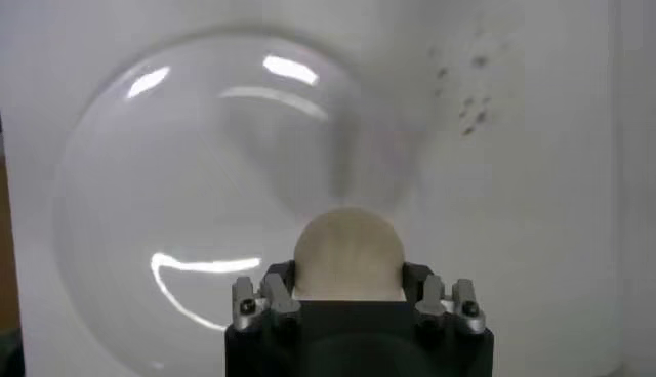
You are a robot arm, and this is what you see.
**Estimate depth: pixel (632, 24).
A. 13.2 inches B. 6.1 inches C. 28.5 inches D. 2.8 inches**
A. 13.2 inches

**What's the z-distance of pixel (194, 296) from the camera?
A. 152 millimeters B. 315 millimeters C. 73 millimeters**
B. 315 millimeters

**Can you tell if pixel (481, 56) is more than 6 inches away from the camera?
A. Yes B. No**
A. Yes

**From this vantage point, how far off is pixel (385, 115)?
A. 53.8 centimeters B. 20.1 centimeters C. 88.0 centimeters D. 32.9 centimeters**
D. 32.9 centimeters

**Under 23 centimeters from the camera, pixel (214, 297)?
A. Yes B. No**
B. No

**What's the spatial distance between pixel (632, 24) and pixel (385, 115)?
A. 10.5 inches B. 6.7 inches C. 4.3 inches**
A. 10.5 inches

